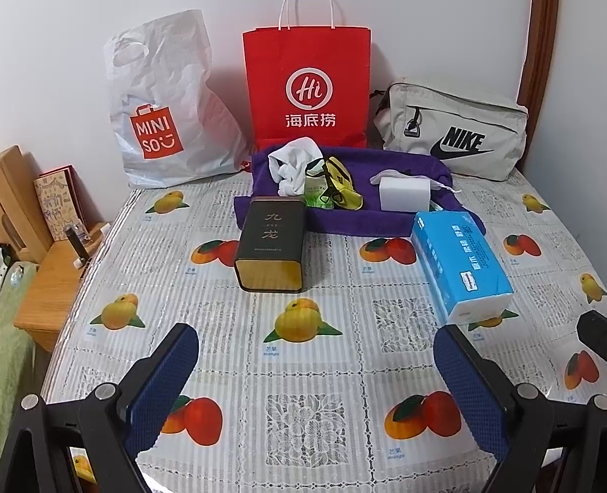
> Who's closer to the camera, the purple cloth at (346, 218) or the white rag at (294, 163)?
the purple cloth
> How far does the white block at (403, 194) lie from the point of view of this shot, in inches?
17.7 in
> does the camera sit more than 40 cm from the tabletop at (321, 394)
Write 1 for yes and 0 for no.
0
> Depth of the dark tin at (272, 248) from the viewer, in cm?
35.4 cm
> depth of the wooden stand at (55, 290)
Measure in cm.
59.8 cm
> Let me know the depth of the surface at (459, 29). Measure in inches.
20.3 in
